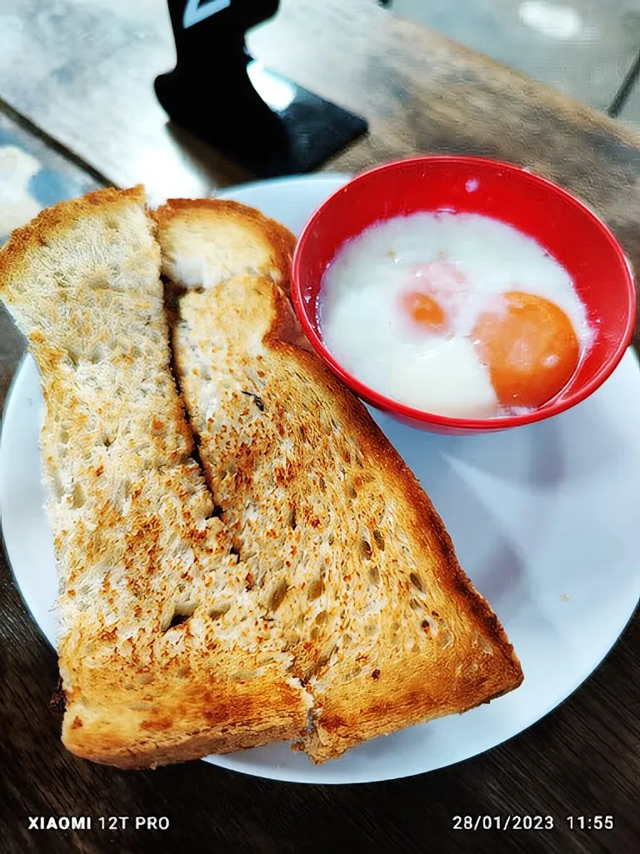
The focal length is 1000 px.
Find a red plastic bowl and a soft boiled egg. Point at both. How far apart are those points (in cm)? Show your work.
Red plastic bowl: pixel (494, 202), depth ≈ 27.7 cm
Soft boiled egg: pixel (453, 314), depth ≈ 27.2 cm
Gap in the image plane ≈ 3.4 cm
Depth gap = 27.7 − 27.2 = 0.5 cm
Distance = √(gap in the image plane² + depth gap²) = √(3.4² + 0.5²) = 3.4 cm
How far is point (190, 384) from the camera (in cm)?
26.1
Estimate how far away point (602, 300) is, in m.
0.265
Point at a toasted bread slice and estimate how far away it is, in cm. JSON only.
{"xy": [318, 504], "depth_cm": 24.6}
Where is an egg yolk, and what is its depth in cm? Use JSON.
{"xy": [527, 348], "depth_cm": 26.3}
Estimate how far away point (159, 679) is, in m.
0.231
